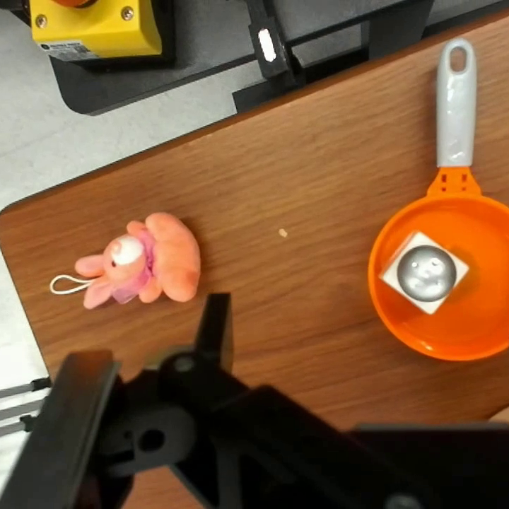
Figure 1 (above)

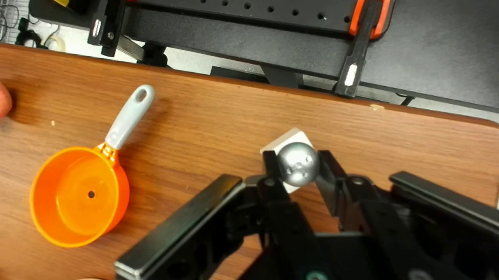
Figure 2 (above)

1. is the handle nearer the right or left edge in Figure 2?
left
